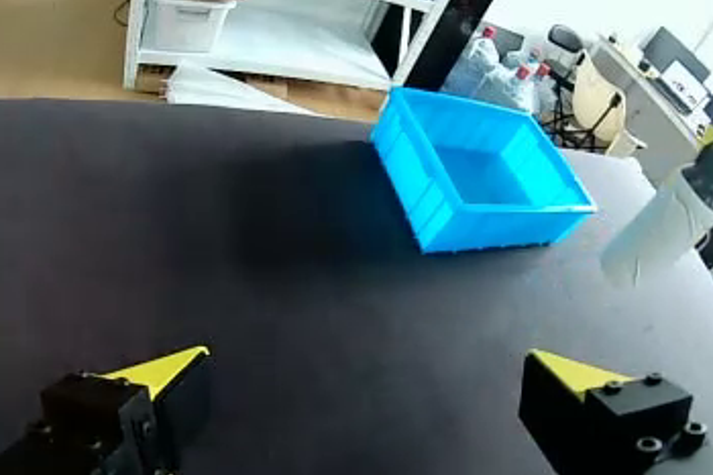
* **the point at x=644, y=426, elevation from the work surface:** 232 millimeters.
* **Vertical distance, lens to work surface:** 277 millimeters.
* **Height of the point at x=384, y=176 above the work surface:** 0 millimeters.
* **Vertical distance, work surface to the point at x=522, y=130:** 55 millimeters.
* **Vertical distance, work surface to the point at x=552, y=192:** 40 millimeters.
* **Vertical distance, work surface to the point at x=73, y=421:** 191 millimeters.
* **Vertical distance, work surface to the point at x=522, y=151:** 38 millimeters.
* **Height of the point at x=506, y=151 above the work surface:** 19 millimeters.
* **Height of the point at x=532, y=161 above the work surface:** 40 millimeters.
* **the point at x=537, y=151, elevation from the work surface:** 54 millimeters.
